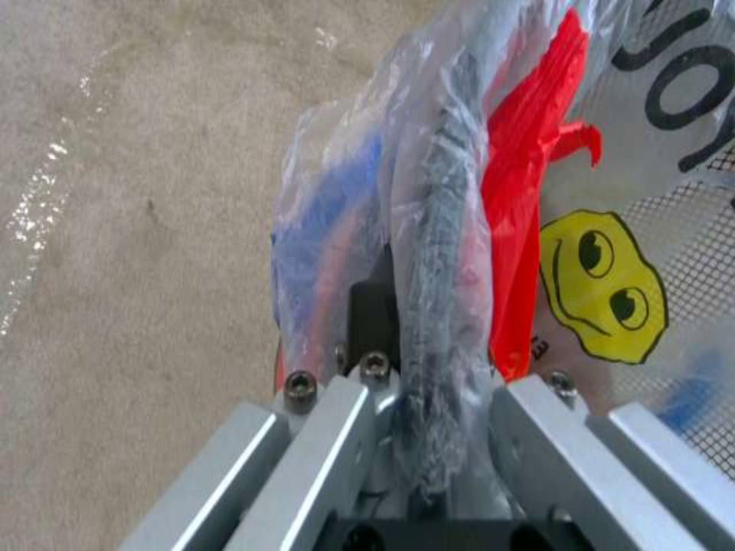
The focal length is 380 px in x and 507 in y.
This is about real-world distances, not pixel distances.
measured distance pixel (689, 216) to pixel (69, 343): 531 mm
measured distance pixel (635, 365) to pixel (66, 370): 505 mm
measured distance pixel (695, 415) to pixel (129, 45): 690 mm
